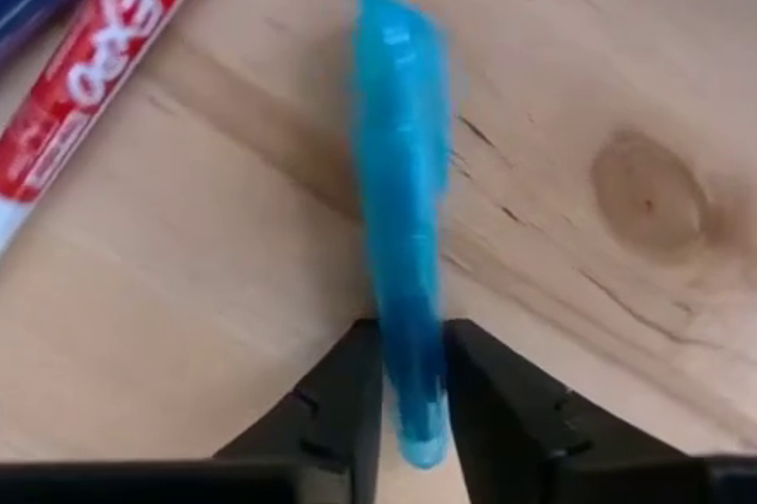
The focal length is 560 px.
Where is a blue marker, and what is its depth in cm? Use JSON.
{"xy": [401, 100], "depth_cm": 8.2}
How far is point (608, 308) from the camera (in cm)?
9.9
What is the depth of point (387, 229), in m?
0.09
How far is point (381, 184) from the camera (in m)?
0.09
